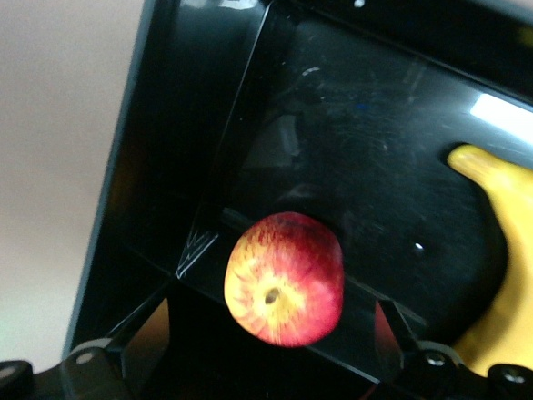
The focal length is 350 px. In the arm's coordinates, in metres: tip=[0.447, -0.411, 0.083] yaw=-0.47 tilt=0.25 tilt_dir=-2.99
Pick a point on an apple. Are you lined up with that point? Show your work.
Apple: at (284, 279)
Where the gripper would land: (283, 293)
Offset right in the image: about 0.001 m
Offset up in the image: about 0.007 m
Image right, in the arm's axes = (cos(yaw), sin(yaw)) = (cos(-0.47), sin(-0.47)) = (0.892, -0.453)
Image up, in the arm's axes = (-sin(yaw), cos(yaw)) = (0.453, 0.892)
Move = offset right * image right + offset up * image up = 0.001 * (0.892, -0.453) + 0.007 * (0.453, 0.892) = (0.004, 0.006) m
Target = tip + move = (0.447, -0.411) + (0.004, 0.006) = (0.451, -0.405) m
Distance to move = sqrt(0.004^2 + 0.006^2) = 0.007 m
Lined up (within 0.02 m)? 0.007 < 0.02, so yes
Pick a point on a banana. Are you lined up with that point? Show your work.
Banana: at (530, 327)
Where the gripper would land: (283, 293)
Offset right in the image: about 0.131 m
Offset up in the image: about -0.023 m
Image right, in the arm's axes = (cos(yaw), sin(yaw)) = (cos(-0.47), sin(-0.47)) = (0.892, -0.453)
Image up, in the arm's axes = (-sin(yaw), cos(yaw)) = (0.453, 0.892)
Move = offset right * image right + offset up * image up = 0.131 * (0.892, -0.453) + (-0.023) * (0.453, 0.892) = (0.106, -0.080) m
Target = tip + move = (0.447, -0.411) + (0.106, -0.080) = (0.553, -0.491) m
Distance to move = sqrt(0.106^2 + (-0.080)^2) = 0.133 m
Lined up (within 0.02 m)? 0.133 >= 0.02, so no
